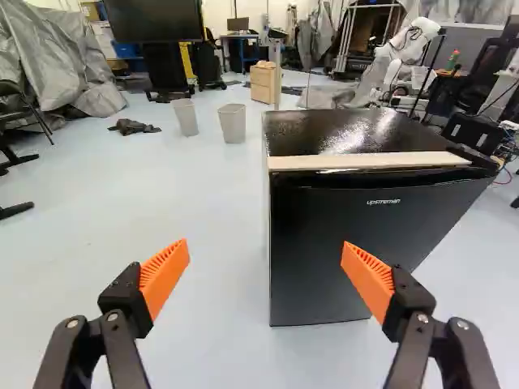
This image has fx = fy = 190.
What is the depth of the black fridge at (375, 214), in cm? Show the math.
Real size ≈ 46.5 cm
Edges: (268, 218), (466, 211)
Size in pixels = sqrt((466 - 268)^2 + (218 - 211)^2) = 198 px
Distance = focal length * real size / size in pixels = 190 * 46.5 / 198 = 44.6 cm
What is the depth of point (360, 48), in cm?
470.4
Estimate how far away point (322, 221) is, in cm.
43.4
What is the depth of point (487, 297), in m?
0.95
